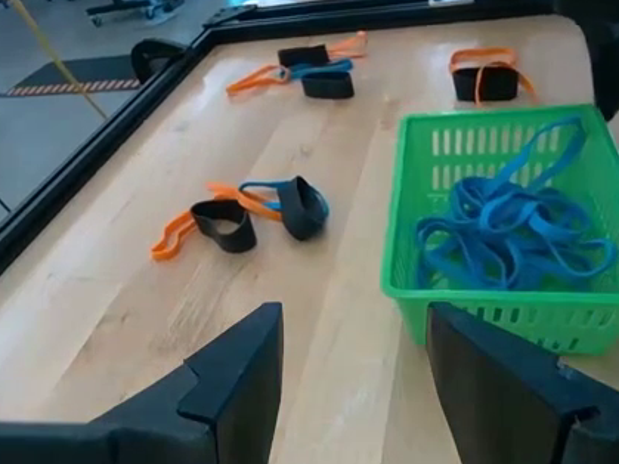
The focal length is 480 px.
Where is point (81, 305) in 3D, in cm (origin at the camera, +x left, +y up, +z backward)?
(15.1, -4.9, -31.6)

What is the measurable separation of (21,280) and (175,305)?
0.136 meters

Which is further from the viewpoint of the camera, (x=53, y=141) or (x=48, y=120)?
(x=48, y=120)

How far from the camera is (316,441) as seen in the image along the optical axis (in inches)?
8.55

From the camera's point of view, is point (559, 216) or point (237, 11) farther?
point (237, 11)

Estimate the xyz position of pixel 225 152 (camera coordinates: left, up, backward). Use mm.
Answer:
(75, 70, -430)

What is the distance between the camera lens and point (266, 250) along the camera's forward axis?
32.2cm

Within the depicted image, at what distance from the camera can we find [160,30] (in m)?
3.524

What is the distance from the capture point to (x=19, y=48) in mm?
4112

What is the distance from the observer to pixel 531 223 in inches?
9.51

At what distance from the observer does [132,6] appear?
391.9 cm

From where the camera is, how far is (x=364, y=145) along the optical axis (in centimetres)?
39.6

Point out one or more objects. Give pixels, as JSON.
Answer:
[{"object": "loose bands", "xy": [243, 215]}]

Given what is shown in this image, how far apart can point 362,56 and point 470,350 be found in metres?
0.493

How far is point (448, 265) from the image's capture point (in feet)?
0.812

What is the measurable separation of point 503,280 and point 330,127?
241 mm

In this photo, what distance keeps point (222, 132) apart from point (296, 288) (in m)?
0.226

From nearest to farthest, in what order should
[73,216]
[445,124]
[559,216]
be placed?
[559,216] → [445,124] → [73,216]
